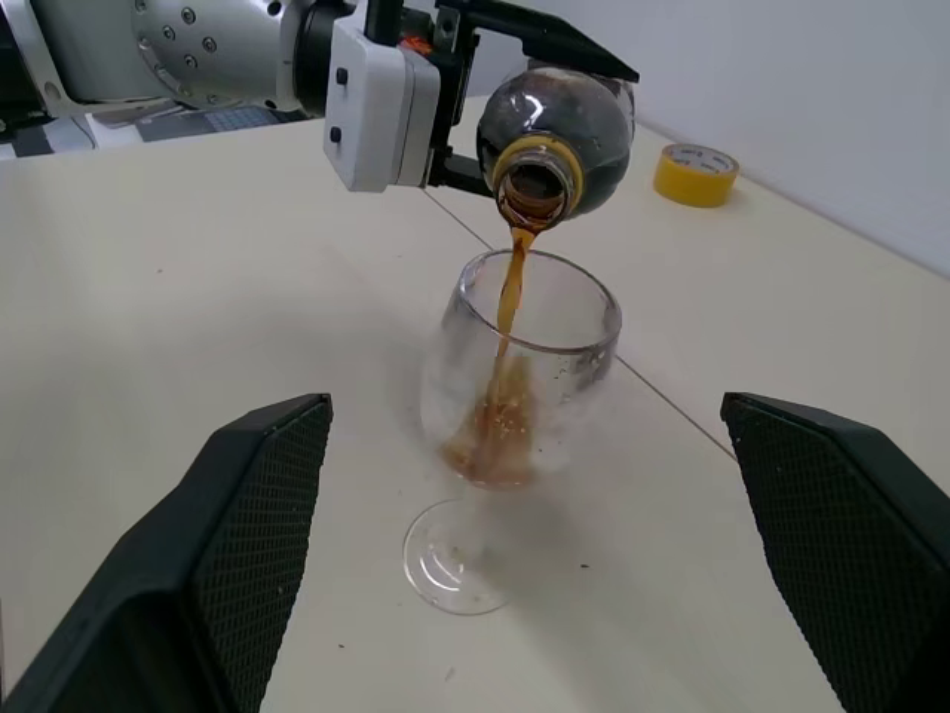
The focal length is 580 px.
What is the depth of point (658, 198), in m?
0.634
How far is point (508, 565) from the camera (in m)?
0.306
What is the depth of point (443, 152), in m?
0.222
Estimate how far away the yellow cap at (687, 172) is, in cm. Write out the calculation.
Physical size: about 7.9 cm
Endpoints: (657, 164), (730, 185)
Size in pixels = sqrt((730 - 657)^2 + (185 - 164)^2) = 76 px
Depth = focal length * physical size / size in pixels = 580 * 7.9 / 76 = 60.3 cm
